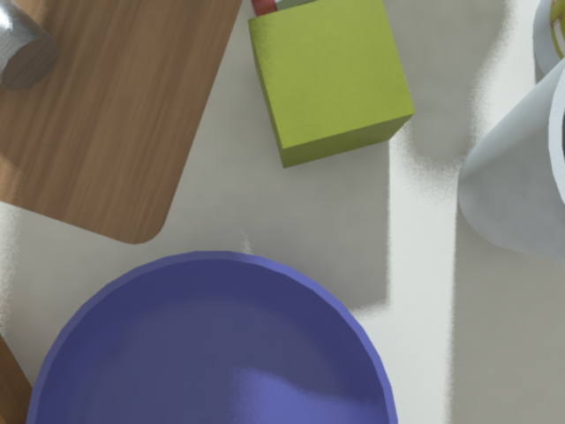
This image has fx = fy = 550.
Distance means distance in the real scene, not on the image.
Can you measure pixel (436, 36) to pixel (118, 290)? About 16.1 centimetres, straight-line.
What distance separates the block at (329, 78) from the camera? I'd estimate 18.3 centimetres.
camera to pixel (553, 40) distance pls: About 21.3 centimetres from the camera.
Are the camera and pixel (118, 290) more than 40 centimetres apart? no
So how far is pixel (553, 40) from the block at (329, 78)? I'd say 9.6 centimetres.
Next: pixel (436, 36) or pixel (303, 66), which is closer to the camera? That would be pixel (303, 66).
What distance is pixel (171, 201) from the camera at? It's roughly 22.5 centimetres from the lens.
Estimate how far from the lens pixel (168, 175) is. It's about 22.6 centimetres away.
